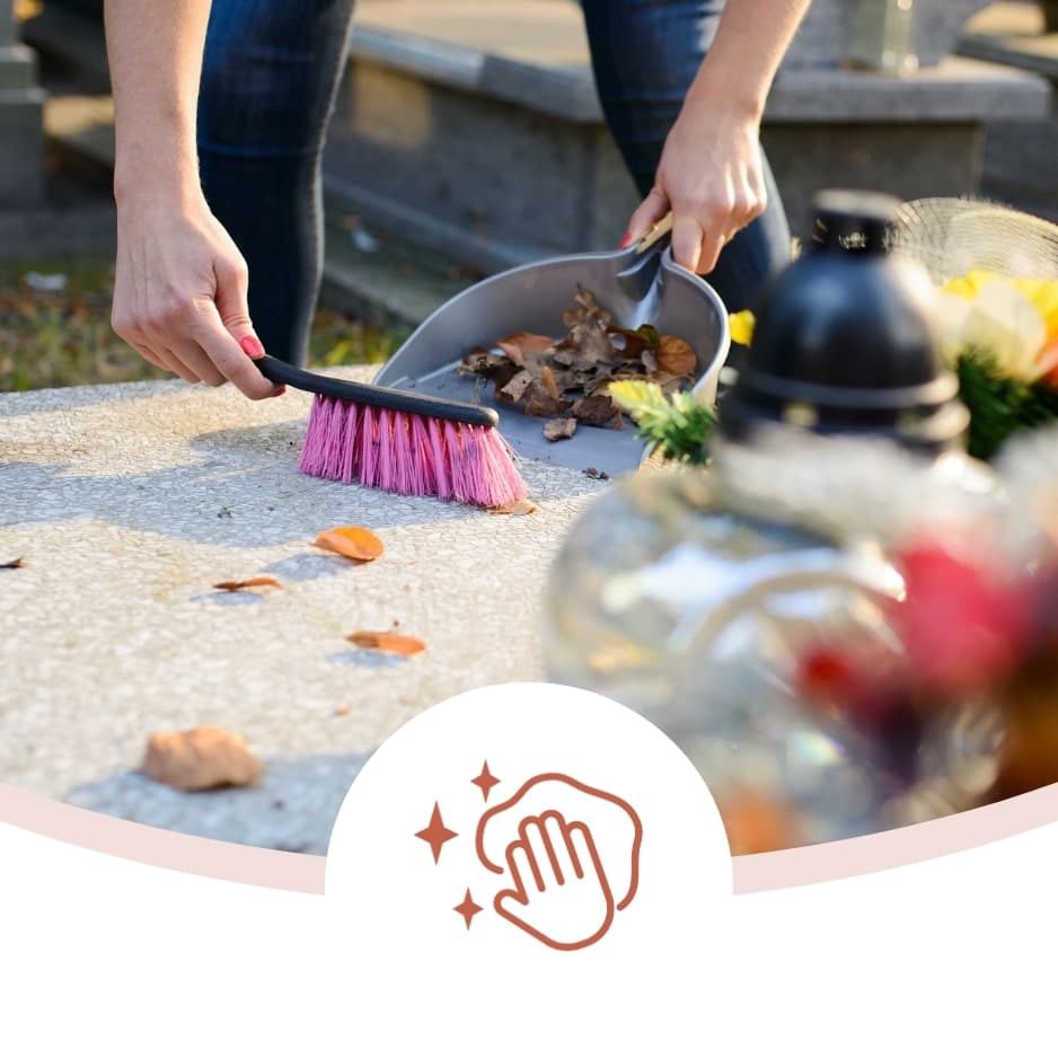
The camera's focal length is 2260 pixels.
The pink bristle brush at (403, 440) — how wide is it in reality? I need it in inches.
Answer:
That'd be about 2.5 in.
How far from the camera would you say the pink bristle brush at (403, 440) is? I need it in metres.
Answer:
Its depth is about 1.428 m.
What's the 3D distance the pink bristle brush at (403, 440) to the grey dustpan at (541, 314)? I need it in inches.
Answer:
Roughly 9.6 in in a straight line.
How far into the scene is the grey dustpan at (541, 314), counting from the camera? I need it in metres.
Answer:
It's roughly 1.632 m from the lens.
